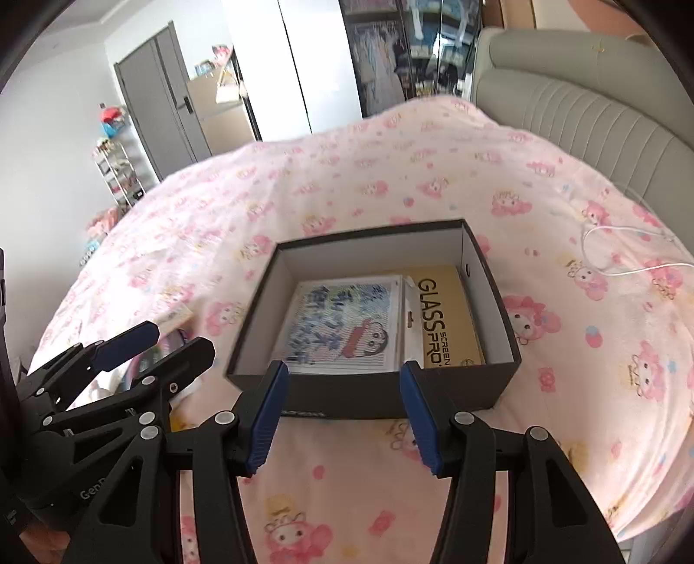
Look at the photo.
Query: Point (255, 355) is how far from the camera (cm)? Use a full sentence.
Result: Point (255, 355) lies at roughly 32 cm from the camera.
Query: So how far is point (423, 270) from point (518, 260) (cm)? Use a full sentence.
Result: A straight line from point (423, 270) to point (518, 260) would be 16 cm long.
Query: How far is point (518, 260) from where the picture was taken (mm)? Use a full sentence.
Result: Looking through the camera, point (518, 260) is about 346 mm away.
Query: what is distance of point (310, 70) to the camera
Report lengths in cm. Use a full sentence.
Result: The distance from the camera to point (310, 70) is 134 cm.
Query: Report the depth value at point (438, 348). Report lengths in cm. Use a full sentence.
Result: Point (438, 348) lies at roughly 32 cm from the camera.
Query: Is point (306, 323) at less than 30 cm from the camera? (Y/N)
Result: N
